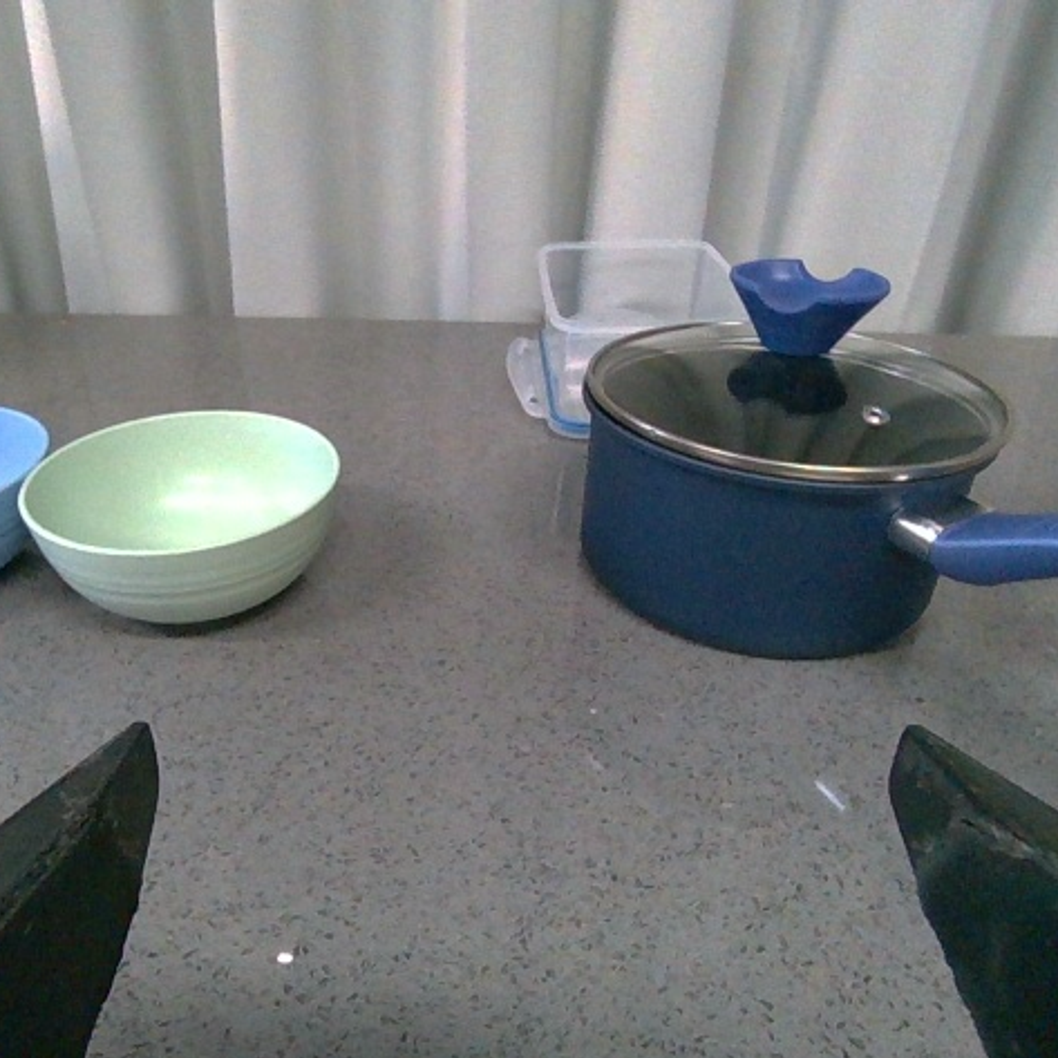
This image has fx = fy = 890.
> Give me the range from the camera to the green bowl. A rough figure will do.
44 cm
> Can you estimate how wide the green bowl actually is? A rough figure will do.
13 cm
